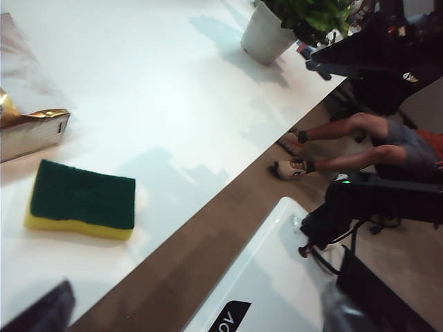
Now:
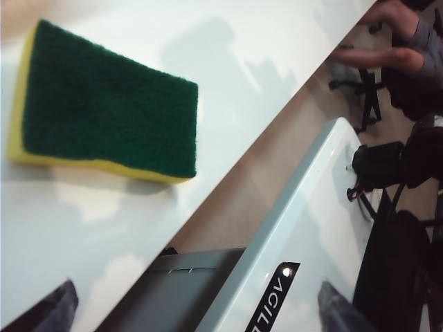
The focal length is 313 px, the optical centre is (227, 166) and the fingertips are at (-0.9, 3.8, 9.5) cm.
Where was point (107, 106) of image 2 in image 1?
[77, 194]
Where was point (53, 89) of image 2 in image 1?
[47, 188]
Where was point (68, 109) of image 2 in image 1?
[54, 196]
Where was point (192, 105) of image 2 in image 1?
[131, 190]
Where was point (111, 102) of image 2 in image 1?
[79, 192]
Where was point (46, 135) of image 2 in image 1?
[42, 208]
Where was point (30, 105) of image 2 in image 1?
[35, 195]
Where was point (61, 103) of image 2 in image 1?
[51, 193]
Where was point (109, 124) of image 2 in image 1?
[77, 202]
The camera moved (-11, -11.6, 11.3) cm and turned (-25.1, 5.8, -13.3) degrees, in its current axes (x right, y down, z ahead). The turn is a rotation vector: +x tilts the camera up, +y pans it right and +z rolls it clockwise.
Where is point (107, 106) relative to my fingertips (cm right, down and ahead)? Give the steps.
In image 1: (77, 194)
Lens distortion: small
Corrected for the turn = (77, 194) rotated by (25.1, -5.8, 13.3) degrees = (35, 4)
Disparity in y = 4 − 106 = -102 px
Pixels from centre = 4 − 166 = -162 px
Depth = (focal length × move down − pixels from centre × move ahead) / disparity = (313 × (-11.6) − (-162) × 11.3) / (-102) = (-3630.8 − (-1830.6)) / (-102) = -1800.2 / (-102) = 17.6 cm
Right of the camera = (x − centre x) × depth / focal length = (107 − 227) × 17.6 / 313 = -6.7 cm
Down from the camera = (y − centre y) × depth / focal length = (106 − 166) × 17.6 / 313 = -3.4 cm
From the fingertips = (right, down, depth) − fingertips = (-6.7, -3.4, 17.6) − (-0.9, 3.8, 9.5) = (-5.8, -7.2, 8.1) cm
Between the fingers? no
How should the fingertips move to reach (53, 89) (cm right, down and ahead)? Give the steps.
In image 1: (47, 188)
Lens distortion: small
Corrected for the turn = (47, 188) rotated by (25.1, -5.8, 13.3) degrees = (-3, -13)
Disparity in y = -13 − 89 = -102 px
Pixels from centre = -13 − 166 = -179 px
Depth = (focal length × move down − pixels from centre × move ahead) / disparity = (313 × (-11.6) − (-179) × 11.3) / (-102) = (-3630.8 − (-2022.7)) / (-102) = -1608.1 / (-102) = 15.8 cm
Right of the camera = (x − centre x) × depth / focal length = (53 − 227) × 15.8 / 313 = -8.8 cm
Down from the camera = (y − centre y) × depth / focal length = (89 − 166) × 15.8 / 313 = -3.9 cm
From the fingertips = (right, down, depth) − fingertips = (-8.8, -3.9, 15.8) − (-0.9, 3.8, 9.5) = (-7.9, -7.7, 6.3) cm
Between the fingers? no
